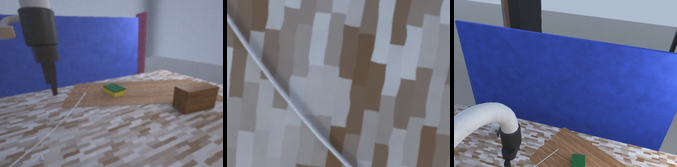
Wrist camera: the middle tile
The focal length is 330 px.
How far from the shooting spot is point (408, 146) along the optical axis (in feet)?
0.73

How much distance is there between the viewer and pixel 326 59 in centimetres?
22.5

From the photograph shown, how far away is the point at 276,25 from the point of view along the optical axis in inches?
8.90

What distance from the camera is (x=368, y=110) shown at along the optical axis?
8.83 inches

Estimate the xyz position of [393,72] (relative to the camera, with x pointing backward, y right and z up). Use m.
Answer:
(-0.221, 0.037, 0.007)

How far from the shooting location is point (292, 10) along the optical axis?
0.23 metres

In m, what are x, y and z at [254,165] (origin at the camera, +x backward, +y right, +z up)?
(-0.234, -0.058, -0.057)

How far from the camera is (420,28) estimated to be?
0.22 m

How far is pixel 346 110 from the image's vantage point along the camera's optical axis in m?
0.23

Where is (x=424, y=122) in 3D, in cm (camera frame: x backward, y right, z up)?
(-22.2, 5.8, -2.6)

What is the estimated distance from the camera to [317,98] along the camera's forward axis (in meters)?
0.23

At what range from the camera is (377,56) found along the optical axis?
22.2 centimetres
